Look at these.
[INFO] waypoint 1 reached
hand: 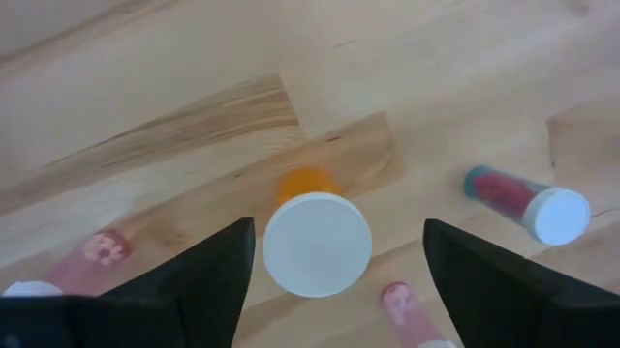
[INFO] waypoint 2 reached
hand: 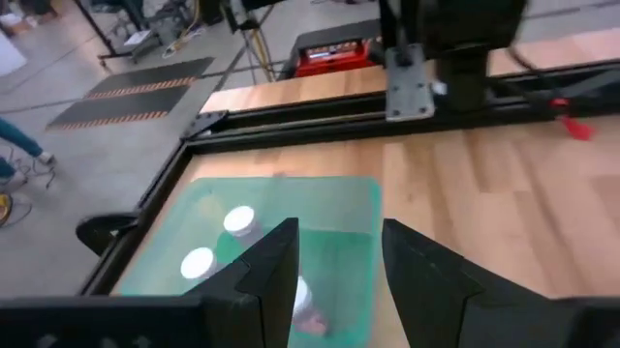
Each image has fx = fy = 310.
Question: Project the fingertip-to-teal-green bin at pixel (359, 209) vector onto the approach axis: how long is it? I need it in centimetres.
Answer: 14.6

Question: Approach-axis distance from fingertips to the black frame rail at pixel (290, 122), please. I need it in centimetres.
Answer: 34.5

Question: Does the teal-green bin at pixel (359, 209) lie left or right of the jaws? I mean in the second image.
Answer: right

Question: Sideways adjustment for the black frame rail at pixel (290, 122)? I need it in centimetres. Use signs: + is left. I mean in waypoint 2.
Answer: 4.3

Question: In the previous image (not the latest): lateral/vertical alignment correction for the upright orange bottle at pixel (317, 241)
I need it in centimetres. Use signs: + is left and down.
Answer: (0.8, 1.1)

